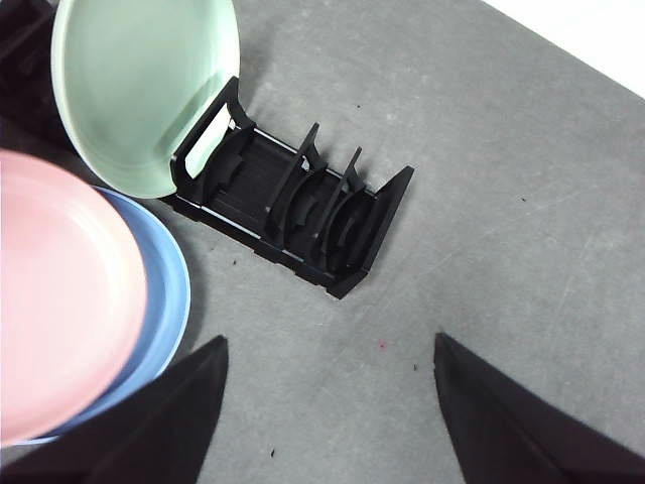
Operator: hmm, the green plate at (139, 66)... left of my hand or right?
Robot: left
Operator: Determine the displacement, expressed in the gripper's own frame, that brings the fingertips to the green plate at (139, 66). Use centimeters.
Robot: 14.7 centimetres to the left; 7.0 centimetres up; 27.1 centimetres forward
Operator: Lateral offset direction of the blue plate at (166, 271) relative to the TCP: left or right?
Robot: left
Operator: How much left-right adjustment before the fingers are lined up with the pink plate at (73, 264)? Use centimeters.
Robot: 19.7 centimetres to the left
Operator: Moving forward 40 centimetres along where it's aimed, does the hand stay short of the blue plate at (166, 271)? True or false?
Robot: false
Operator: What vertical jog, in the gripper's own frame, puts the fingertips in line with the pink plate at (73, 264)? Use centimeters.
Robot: 7.2 centimetres down
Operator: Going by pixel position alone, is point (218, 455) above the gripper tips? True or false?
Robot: false
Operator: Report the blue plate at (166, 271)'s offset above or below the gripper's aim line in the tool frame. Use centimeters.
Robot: 9.0 centimetres down
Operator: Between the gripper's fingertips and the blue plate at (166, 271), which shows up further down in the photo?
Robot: the gripper's fingertips
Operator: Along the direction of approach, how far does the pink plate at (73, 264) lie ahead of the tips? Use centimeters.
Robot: 21.5 centimetres
